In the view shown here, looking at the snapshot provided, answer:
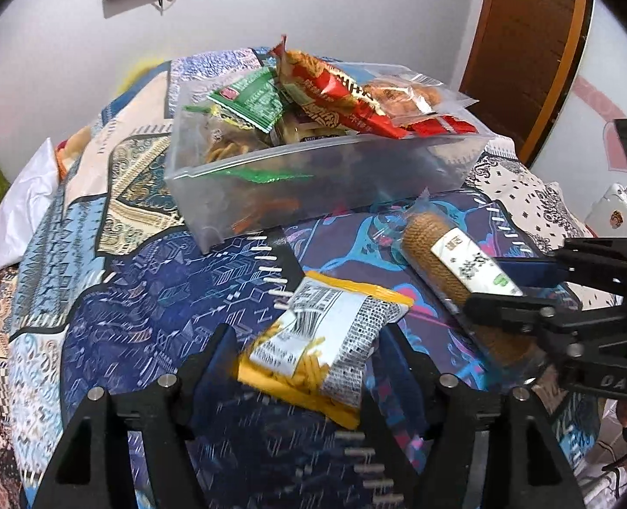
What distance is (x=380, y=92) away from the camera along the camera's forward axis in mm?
170

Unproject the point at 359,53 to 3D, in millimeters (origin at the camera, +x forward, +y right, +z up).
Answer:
(1208, 270, 1177)

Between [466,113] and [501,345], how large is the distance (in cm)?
20.4

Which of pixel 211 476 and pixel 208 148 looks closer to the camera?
pixel 211 476

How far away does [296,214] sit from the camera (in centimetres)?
18.6

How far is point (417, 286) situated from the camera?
15.8 cm

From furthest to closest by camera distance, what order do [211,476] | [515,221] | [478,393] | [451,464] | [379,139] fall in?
[515,221]
[379,139]
[211,476]
[478,393]
[451,464]

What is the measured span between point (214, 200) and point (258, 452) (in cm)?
13.9

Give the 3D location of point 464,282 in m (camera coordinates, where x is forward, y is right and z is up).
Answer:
(0.128, 0.082, -0.015)

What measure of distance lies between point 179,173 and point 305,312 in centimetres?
9.8

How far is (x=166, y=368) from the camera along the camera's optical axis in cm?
12.7

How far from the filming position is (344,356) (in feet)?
0.352

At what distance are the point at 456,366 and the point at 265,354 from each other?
10.3cm

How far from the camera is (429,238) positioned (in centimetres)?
14.6

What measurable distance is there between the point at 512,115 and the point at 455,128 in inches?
75.26

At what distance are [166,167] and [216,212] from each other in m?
0.044

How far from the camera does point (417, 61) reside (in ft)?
4.465

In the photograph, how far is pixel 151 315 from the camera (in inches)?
5.87

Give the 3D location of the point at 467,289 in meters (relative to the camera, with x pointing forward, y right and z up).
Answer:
(0.126, 0.083, -0.019)

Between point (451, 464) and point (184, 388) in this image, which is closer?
point (451, 464)

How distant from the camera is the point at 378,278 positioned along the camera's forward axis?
16.3cm

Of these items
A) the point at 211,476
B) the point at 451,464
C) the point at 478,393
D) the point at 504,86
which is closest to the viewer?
the point at 451,464

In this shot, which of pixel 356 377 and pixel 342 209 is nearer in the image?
pixel 356 377
